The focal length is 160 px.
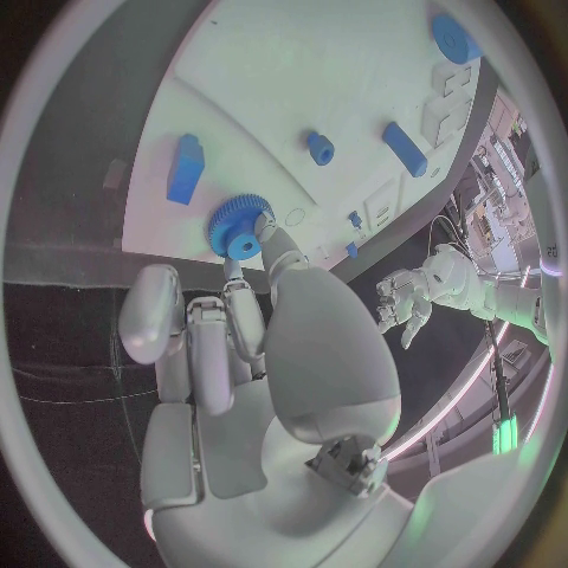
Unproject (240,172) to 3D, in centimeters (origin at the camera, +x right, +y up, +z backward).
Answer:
(-2.5, 6.0, -9.6)

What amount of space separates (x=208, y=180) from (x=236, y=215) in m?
0.029

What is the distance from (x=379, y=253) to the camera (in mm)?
502

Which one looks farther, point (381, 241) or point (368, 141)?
point (381, 241)

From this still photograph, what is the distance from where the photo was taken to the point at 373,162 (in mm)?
114

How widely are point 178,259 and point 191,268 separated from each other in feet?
0.073

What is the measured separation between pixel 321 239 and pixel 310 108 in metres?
0.174

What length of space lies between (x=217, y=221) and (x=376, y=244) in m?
0.425

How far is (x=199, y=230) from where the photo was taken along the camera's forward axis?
120mm

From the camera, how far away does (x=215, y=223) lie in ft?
0.358

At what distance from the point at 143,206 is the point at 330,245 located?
0.259 m

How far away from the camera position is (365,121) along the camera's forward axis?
0.253 ft

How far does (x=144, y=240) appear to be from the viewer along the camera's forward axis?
0.099m

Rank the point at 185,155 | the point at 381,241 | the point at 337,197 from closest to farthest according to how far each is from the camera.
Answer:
the point at 185,155, the point at 337,197, the point at 381,241

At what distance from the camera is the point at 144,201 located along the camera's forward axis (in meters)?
0.076

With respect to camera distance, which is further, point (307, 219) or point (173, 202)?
point (307, 219)

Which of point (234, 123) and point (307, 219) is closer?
point (234, 123)

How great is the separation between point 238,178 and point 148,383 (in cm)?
66.8

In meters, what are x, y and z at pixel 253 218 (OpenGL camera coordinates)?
(-0.020, 0.042, -0.121)

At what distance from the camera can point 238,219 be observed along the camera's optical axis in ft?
0.378

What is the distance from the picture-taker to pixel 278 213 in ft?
0.481

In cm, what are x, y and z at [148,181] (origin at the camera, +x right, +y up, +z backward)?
(-7.8, 4.9, -6.8)

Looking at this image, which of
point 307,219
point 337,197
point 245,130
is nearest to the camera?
point 245,130
